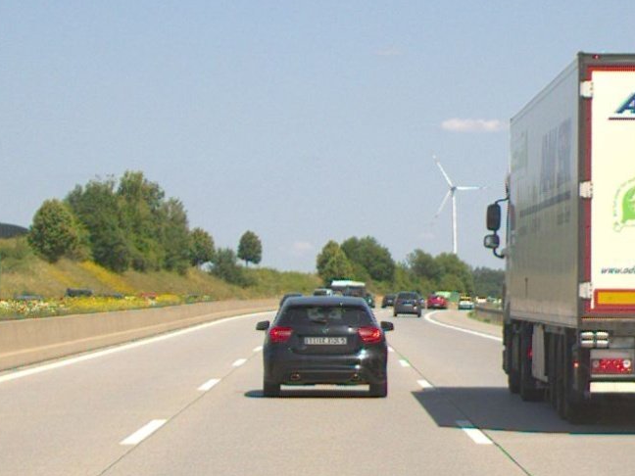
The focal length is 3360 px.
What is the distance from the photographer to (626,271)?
34240 millimetres

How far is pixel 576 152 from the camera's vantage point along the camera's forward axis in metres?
40.9

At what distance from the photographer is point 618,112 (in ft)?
111

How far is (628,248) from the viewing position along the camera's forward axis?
1347 inches

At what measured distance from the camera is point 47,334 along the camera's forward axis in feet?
217

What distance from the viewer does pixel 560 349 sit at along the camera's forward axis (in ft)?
147

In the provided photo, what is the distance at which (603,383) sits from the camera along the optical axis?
120 ft

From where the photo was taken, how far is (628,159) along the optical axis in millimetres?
34207

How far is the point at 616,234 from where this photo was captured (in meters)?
34.0
